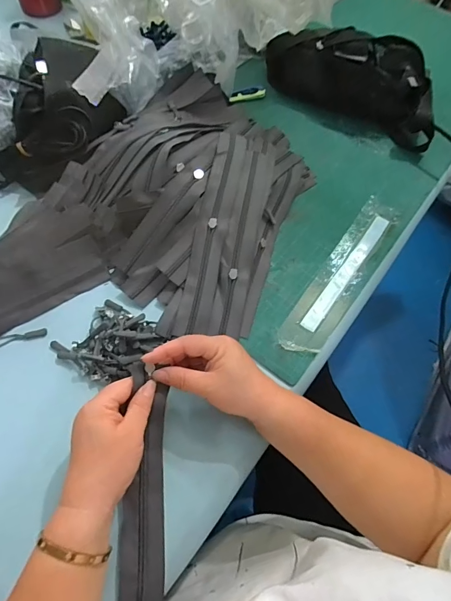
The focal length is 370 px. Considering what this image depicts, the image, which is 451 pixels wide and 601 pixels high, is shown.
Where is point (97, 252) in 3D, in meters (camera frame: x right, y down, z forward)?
(-0.164, -0.062, 0.476)

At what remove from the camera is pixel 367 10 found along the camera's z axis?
78.5 centimetres

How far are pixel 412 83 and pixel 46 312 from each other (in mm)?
659

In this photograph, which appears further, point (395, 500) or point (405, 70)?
point (405, 70)

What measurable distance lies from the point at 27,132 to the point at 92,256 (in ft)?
0.683

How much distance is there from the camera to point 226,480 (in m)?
0.377

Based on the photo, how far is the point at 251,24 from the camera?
61.1cm

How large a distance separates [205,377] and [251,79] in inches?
22.50

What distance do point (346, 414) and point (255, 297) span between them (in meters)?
0.265

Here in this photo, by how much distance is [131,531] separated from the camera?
1.134ft

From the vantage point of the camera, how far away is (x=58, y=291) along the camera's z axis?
0.463m

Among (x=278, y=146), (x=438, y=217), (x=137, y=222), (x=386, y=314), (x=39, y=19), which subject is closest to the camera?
(x=137, y=222)

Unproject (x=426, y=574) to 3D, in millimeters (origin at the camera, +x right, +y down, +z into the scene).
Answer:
(124, 169, 228)

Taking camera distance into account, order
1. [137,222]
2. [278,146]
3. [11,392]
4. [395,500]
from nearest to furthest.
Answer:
[395,500], [11,392], [137,222], [278,146]

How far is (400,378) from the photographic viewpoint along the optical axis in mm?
1197

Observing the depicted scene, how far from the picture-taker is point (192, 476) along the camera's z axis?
37.4 centimetres

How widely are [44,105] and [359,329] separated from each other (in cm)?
107.0

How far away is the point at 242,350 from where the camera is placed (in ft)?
1.207

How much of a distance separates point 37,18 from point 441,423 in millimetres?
1341

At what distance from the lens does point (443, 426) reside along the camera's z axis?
0.982 m

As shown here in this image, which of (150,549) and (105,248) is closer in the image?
(150,549)

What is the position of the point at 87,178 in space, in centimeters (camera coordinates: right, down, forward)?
(-18.4, -16.2, 49.4)

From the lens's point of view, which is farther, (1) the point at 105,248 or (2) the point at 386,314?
(2) the point at 386,314
